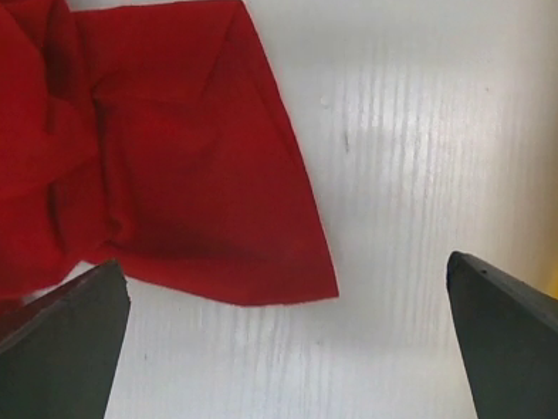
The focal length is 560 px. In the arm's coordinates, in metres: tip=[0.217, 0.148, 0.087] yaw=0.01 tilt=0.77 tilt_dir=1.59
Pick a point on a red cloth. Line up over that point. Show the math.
Red cloth: pixel (24, 137)
Where the gripper would land: (292, 225)
Offset right in the image ≈ -0.081 m
Offset up in the image ≈ 0.036 m
Image right, in the arm's axes = (cos(yaw), sin(yaw)) = (cos(0.01), sin(0.01)) = (1.000, 0.010)
Image up, in the arm's axes = (-sin(yaw), cos(yaw)) = (-0.010, 1.000)
Move = offset right * image right + offset up * image up = -0.081 * (1.000, 0.010) + 0.036 * (-0.010, 1.000) = (-0.081, 0.035) m
Target = tip + move = (0.217, 0.148) + (-0.081, 0.035) = (0.136, 0.183) m
Length of the move = sqrt((-0.081)^2 + 0.035^2) = 0.088 m
Lined up before the move (within 0.02 m)? 0.088 >= 0.02, so no
